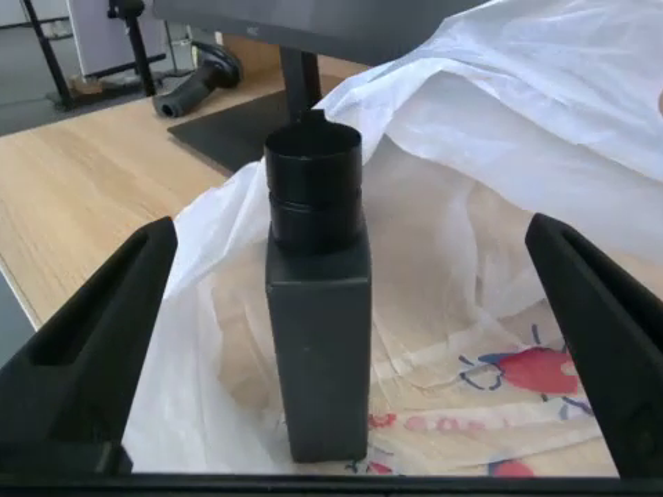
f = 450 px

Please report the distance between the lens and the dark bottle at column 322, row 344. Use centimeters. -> Approximately 14.5 cm
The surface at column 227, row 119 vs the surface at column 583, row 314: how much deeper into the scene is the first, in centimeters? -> Approximately 42.3 cm
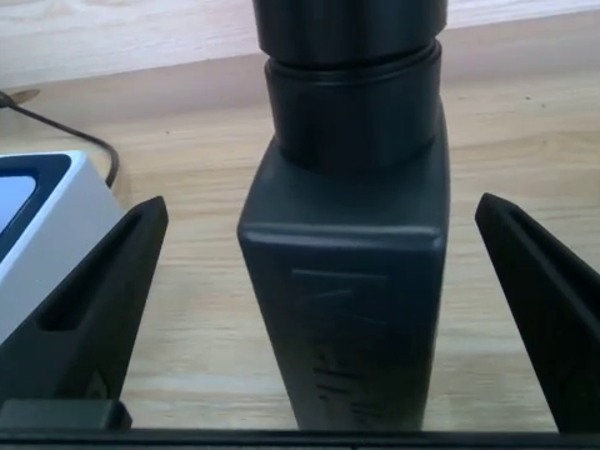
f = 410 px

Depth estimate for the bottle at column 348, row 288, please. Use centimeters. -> Approximately 6.6 cm
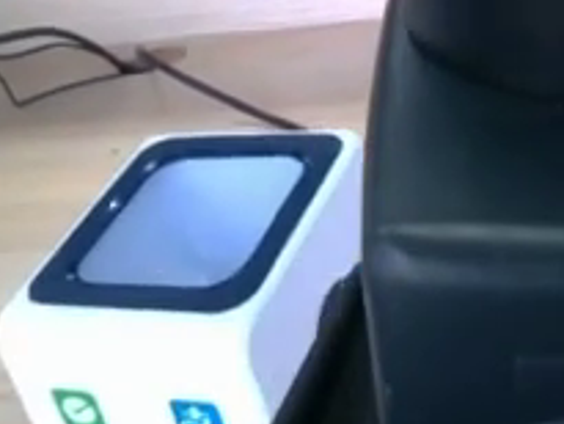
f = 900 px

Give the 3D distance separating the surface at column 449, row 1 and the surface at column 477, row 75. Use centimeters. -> Approximately 0.5 cm
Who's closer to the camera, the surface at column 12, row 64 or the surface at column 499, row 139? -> The surface at column 499, row 139
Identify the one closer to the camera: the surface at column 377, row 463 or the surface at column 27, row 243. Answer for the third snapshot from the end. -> The surface at column 377, row 463
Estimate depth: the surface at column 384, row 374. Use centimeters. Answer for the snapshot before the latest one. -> Approximately 8.2 cm
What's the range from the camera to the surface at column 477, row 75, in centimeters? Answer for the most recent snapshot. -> Approximately 6.5 cm
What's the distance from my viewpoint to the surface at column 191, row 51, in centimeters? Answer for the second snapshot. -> Approximately 44.2 cm
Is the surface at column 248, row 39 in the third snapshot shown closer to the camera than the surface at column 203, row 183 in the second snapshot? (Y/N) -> N
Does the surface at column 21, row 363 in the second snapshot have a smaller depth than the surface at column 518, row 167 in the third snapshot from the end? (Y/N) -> Y
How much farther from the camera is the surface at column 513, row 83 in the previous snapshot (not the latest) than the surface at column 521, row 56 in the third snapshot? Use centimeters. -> 24.6 cm
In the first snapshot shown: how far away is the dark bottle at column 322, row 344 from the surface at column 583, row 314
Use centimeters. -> Approximately 7.7 cm
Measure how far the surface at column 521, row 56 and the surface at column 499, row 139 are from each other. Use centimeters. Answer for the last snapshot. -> Approximately 0.6 cm
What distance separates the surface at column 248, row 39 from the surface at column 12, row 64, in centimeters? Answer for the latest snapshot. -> Approximately 18.3 cm
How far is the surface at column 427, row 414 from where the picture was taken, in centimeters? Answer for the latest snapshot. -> Approximately 6.1 cm
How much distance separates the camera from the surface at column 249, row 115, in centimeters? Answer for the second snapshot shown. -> Approximately 33.0 cm
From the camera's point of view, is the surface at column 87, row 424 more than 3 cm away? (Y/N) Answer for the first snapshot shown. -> Y
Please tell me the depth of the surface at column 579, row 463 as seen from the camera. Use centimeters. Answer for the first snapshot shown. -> Approximately 18.5 cm
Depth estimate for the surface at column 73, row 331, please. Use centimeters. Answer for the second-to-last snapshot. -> Approximately 7.5 cm
